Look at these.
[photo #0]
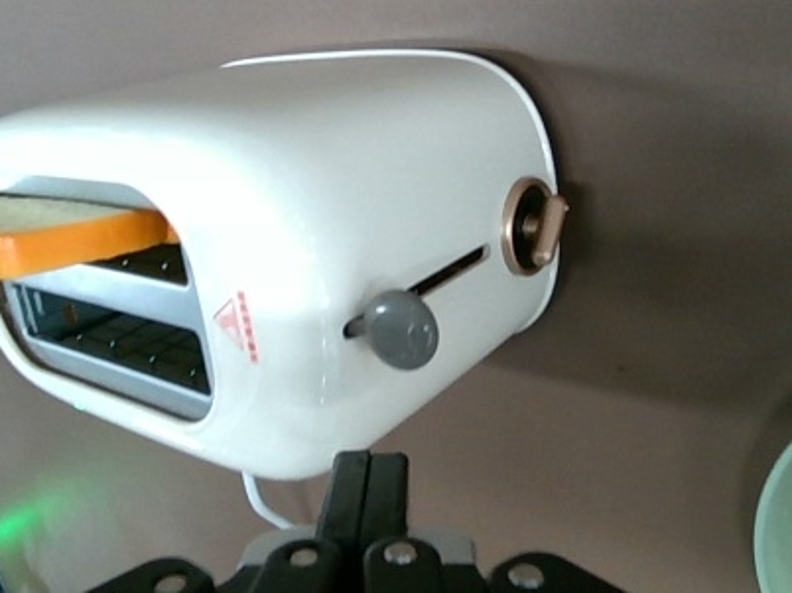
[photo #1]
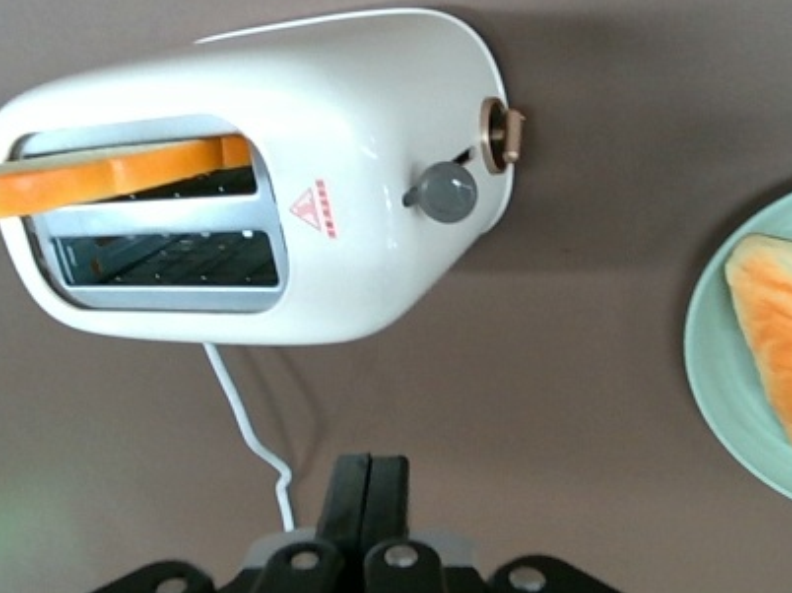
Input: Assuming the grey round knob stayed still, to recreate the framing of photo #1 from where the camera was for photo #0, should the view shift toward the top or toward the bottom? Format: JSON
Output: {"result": "toward the bottom"}
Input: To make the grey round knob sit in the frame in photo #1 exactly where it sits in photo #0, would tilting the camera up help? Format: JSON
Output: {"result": "yes"}
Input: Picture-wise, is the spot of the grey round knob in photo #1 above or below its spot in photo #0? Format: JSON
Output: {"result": "above"}
